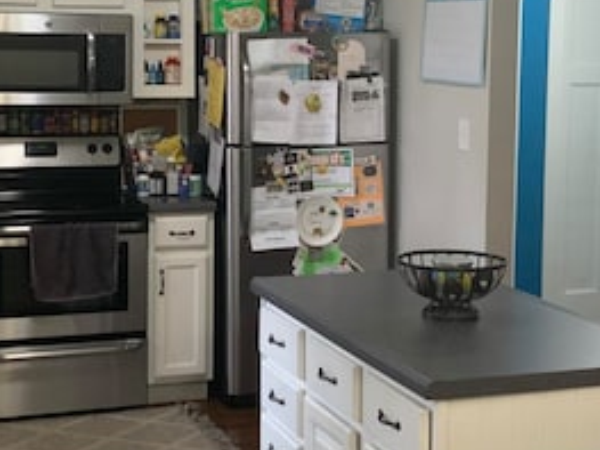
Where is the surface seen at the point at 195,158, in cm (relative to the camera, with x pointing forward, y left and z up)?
(563, 49, 31)

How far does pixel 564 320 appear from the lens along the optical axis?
304cm

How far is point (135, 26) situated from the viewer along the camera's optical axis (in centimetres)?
537

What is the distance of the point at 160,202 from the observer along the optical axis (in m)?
5.25

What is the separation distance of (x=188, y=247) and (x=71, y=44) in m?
1.02

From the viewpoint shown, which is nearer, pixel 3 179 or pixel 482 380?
pixel 482 380

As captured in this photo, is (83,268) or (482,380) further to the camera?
(83,268)

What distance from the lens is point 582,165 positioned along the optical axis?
641cm

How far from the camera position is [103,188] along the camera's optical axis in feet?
18.3

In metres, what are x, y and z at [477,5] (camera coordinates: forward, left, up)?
(4.62, -0.68, 0.83)

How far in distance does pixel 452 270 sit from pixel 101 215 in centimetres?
238

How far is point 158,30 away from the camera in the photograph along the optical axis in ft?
17.9

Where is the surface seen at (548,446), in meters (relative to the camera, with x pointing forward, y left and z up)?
(2.61, -0.52, -0.46)

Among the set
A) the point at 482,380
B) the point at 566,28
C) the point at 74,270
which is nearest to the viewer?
the point at 482,380

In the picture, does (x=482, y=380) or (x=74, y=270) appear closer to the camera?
(x=482, y=380)

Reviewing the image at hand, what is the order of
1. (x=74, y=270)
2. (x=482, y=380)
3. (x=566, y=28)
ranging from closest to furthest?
1. (x=482, y=380)
2. (x=74, y=270)
3. (x=566, y=28)

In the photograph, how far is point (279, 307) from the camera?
327cm

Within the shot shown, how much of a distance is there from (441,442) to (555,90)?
13.3 ft

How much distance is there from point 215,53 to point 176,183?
24.4 inches

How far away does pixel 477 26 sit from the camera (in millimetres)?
4618

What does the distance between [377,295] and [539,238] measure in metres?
3.25

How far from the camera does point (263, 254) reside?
5.18m

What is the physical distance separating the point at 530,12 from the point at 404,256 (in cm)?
327
